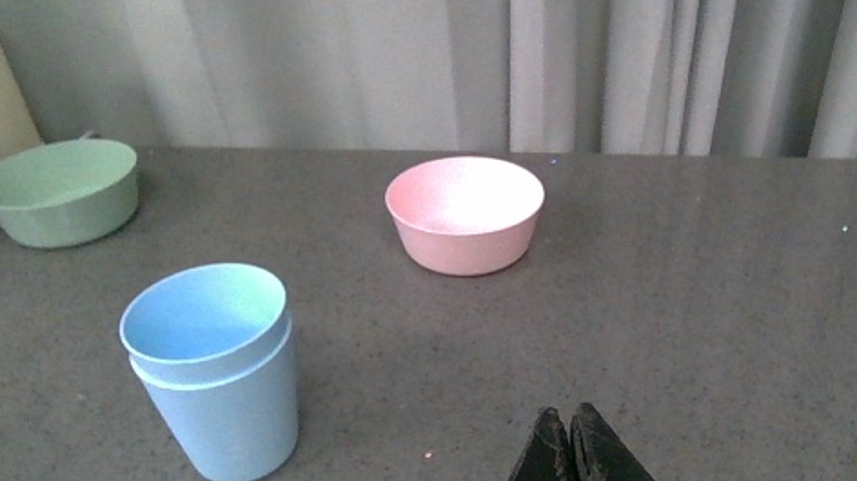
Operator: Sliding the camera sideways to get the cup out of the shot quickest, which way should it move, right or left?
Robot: Right.
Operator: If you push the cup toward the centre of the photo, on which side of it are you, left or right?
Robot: Left.
